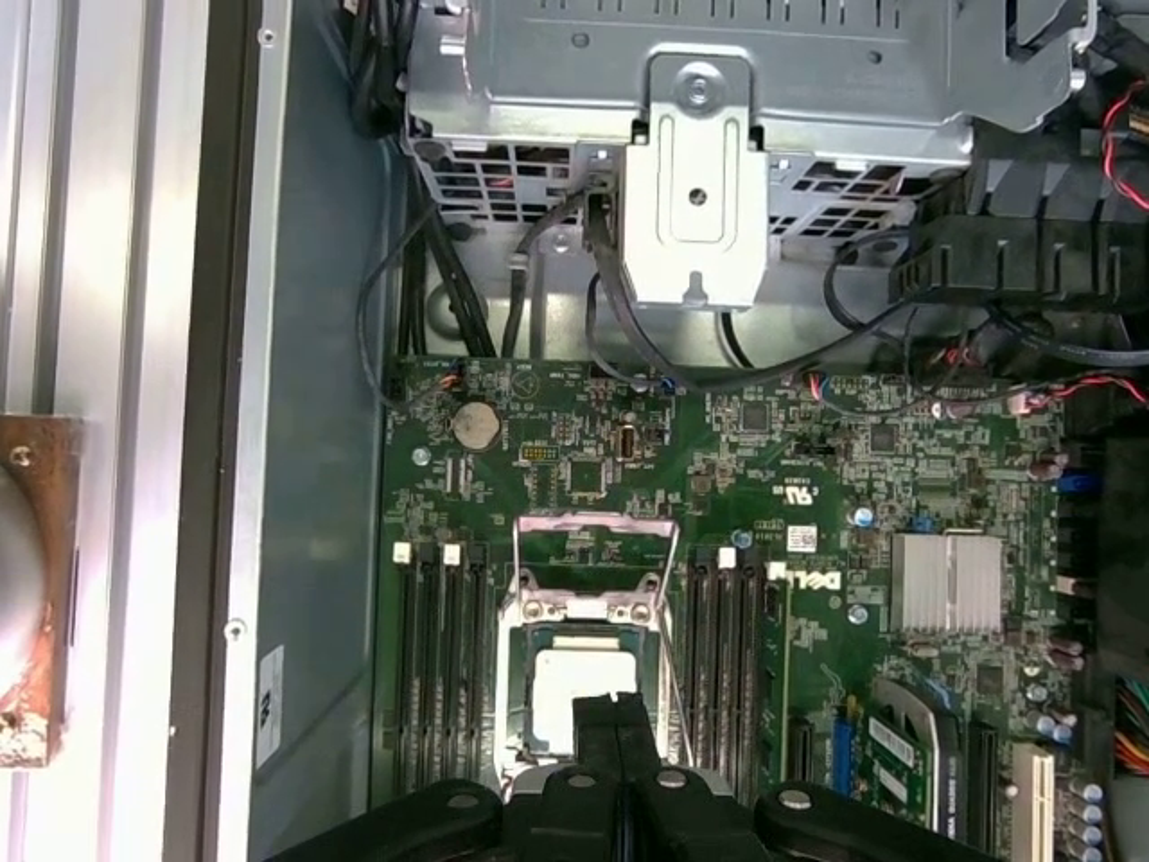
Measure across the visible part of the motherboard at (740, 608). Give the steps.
Physical span ≈ 30.0 cm
Edges: (380, 592), (1056, 623)
Span in the image = √((1056 − 380)² + (623 − 592)²) = 677 px
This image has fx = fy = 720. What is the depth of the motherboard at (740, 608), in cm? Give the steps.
Depth = focal length × physical span ÷ span in the image = 720 × 30.0 ÷ 677 = 31.9 cm
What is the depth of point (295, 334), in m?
0.199
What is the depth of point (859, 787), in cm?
29.2
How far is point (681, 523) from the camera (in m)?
0.314
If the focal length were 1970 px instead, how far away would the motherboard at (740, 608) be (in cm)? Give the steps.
Depth = focal length × physical span ÷ span in the image = 1970 × 30.0 ÷ 677 = 87.3 cm
